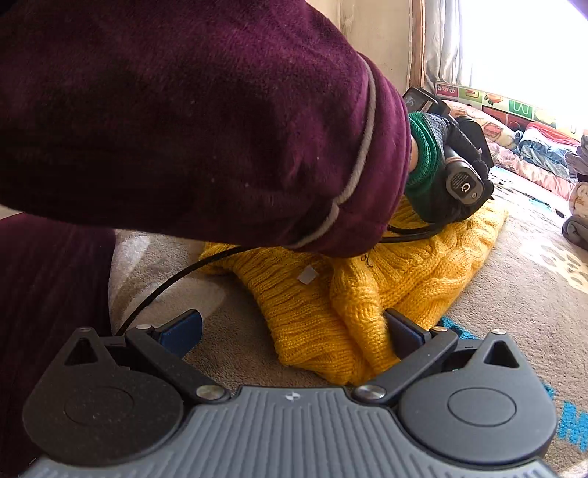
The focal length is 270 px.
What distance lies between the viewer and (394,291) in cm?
15.7

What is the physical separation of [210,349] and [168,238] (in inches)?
5.33

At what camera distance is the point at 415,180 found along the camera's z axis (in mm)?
178

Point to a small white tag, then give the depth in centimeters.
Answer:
[307,275], 16.8 centimeters

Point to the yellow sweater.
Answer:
[375, 291]

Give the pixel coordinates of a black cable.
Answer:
[172, 280]

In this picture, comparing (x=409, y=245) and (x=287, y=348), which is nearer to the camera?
(x=287, y=348)

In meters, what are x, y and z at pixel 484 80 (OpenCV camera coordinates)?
(1.205, -1.044, 1.136)

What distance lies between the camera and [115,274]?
0.189 meters

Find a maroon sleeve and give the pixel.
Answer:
(206, 121)

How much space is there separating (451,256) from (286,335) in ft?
0.423

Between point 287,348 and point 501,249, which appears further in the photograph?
point 501,249

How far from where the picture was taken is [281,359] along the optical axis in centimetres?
13.3

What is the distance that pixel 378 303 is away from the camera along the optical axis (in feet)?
0.474

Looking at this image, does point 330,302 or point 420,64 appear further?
point 420,64

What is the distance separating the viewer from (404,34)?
4.748 feet

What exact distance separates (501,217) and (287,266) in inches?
11.69

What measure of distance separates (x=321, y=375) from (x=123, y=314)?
0.132 metres

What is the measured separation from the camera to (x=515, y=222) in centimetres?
33.1

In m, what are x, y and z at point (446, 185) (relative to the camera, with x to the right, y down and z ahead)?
(0.116, -0.047, 0.177)

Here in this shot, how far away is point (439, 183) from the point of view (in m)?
0.179
